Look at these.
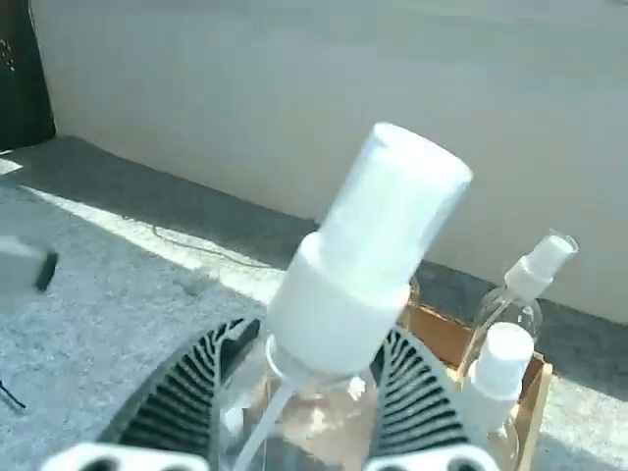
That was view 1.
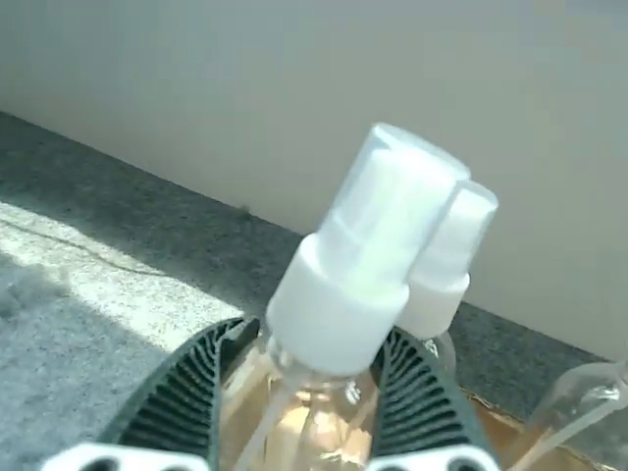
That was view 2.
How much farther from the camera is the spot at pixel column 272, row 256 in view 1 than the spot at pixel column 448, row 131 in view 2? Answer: 189 millimetres
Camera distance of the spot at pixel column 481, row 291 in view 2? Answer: Approximately 314 millimetres
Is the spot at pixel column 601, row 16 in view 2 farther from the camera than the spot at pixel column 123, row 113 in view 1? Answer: No
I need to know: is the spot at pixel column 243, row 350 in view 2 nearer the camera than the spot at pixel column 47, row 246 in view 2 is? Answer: Yes
